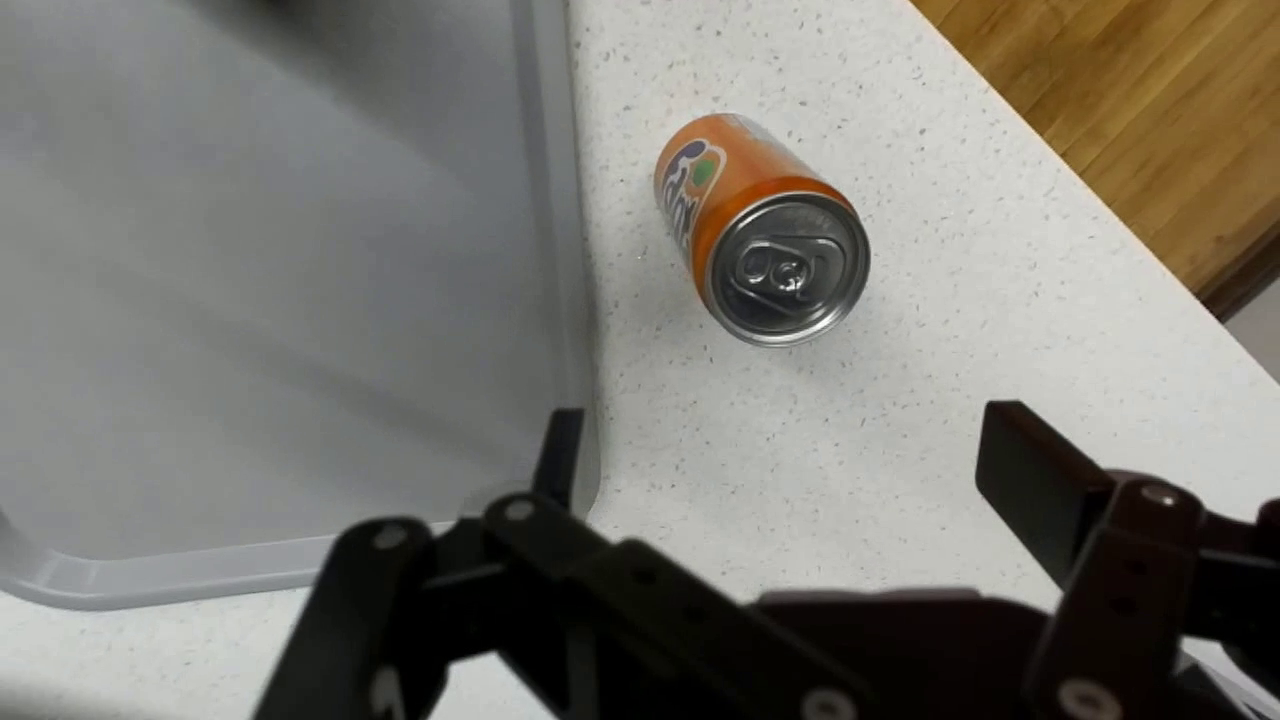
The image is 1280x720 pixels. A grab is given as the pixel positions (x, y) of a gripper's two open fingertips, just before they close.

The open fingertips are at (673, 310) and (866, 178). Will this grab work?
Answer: Yes

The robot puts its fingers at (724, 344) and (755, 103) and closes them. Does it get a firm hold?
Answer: Yes

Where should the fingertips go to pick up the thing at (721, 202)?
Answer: [[671, 300], [851, 163]]

